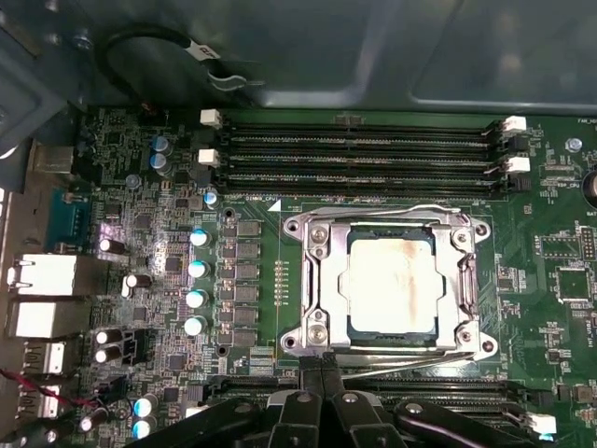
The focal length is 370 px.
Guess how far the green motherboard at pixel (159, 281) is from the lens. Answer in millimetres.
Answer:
Its depth is about 179 mm.
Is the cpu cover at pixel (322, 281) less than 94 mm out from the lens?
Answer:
nope
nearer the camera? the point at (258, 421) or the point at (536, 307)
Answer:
The point at (258, 421) sits closer.
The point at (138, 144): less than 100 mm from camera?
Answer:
nope
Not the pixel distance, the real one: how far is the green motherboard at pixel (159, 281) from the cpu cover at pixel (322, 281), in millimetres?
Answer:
Around 79 mm, point to point.
